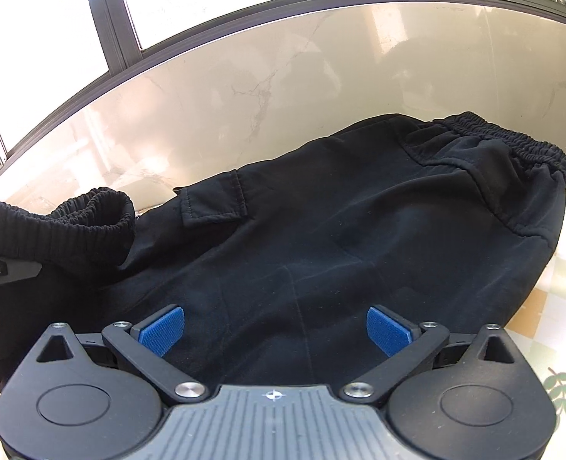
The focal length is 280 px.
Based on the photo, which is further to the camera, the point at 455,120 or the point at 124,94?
the point at 124,94

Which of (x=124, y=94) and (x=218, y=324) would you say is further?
(x=124, y=94)

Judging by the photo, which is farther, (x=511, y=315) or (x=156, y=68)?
(x=156, y=68)

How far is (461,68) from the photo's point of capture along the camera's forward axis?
35.4 centimetres

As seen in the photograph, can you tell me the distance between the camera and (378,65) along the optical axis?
0.380m

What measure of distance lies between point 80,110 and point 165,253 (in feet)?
1.383

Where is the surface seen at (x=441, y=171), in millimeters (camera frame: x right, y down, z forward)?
(142, -53, 228)

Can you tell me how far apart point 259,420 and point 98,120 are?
0.592m

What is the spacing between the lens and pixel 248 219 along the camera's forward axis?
28.9 centimetres

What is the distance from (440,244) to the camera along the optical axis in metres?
0.187

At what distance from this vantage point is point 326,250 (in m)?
0.240

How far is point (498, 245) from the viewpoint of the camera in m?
0.170

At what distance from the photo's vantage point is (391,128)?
32.5 cm

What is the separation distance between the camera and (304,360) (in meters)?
0.166

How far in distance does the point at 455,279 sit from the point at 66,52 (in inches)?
35.95

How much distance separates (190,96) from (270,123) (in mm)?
144

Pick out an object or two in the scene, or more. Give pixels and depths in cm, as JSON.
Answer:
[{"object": "flap pocket", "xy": [211, 201], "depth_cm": 29.1}, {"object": "elastic waistband", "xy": [508, 143], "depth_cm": 19.9}, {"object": "black pants", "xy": [315, 228], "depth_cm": 26.6}]

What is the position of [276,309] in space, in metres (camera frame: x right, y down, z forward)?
(-0.005, 0.057, 0.203)
